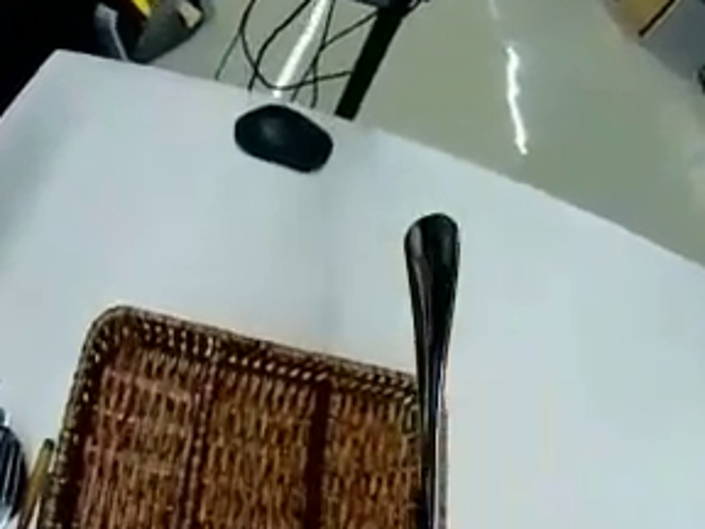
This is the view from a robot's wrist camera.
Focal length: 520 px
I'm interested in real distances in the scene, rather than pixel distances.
distance between the point at (x=529, y=206) and the point at (x=204, y=336): 421 millimetres
depth to the point at (x=106, y=89): 489 millimetres
deeper object, the point at (x=622, y=15) vs the point at (x=569, y=172): the point at (x=622, y=15)
range to the point at (x=299, y=302): 433 millimetres
